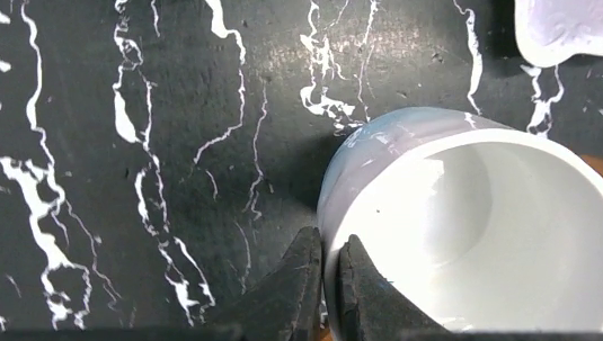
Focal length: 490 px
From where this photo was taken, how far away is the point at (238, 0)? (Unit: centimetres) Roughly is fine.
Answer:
Maybe 26 centimetres.
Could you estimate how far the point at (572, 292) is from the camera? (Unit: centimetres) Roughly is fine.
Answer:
The depth is 15 centimetres.
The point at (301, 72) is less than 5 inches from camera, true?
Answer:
No
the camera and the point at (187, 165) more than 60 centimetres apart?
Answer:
No
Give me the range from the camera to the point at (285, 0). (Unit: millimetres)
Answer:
It's roughly 265 millimetres from the lens.
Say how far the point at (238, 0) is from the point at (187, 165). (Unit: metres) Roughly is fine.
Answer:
About 0.09 metres, straight-line.
